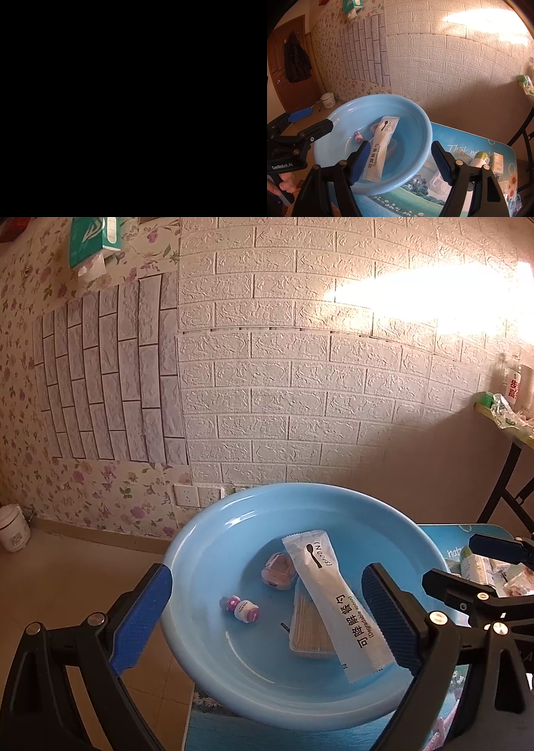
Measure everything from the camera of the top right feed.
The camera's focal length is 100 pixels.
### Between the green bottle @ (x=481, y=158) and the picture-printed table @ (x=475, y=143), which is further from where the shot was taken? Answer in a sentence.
Comparing how far the picture-printed table @ (x=475, y=143) and the green bottle @ (x=481, y=158) are from the camera, the farther is the picture-printed table.

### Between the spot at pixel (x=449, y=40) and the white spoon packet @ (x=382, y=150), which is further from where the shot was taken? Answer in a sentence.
Comparing how far the white spoon packet @ (x=382, y=150) and the spot at pixel (x=449, y=40) are from the camera, the farther is the spot at pixel (x=449, y=40).

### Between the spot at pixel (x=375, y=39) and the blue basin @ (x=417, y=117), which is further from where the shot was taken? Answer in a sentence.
Comparing how far the blue basin @ (x=417, y=117) and the spot at pixel (x=375, y=39) are from the camera, the farther is the spot at pixel (x=375, y=39).

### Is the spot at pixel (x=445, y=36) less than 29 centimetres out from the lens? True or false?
false

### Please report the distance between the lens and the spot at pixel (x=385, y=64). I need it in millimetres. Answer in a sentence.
The spot at pixel (x=385, y=64) appears at a camera distance of 694 millimetres.

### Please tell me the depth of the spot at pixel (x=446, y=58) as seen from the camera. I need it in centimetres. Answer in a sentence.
The distance from the camera to the spot at pixel (x=446, y=58) is 47.0 centimetres.

